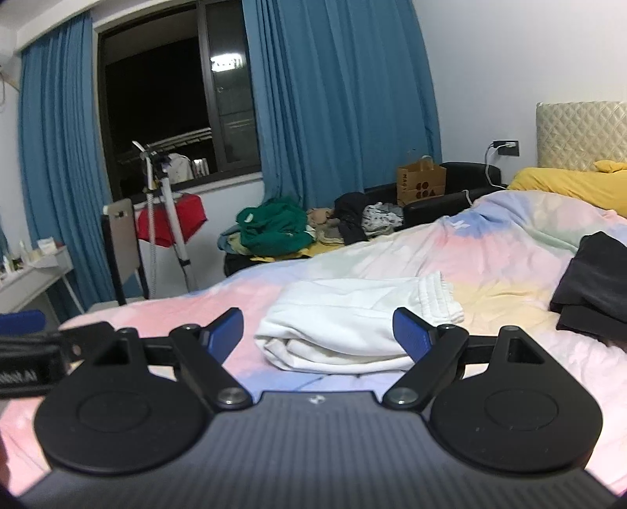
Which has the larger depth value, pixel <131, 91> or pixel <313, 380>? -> Pixel <131, 91>
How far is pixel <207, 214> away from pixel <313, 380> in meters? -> 1.62 meters
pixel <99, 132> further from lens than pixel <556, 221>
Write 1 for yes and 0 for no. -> 1
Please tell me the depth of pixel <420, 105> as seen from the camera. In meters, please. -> 1.86 meters
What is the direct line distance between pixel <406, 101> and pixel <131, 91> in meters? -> 2.03 meters
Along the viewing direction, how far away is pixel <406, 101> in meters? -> 1.83 meters
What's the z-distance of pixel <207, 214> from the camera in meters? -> 1.81 meters
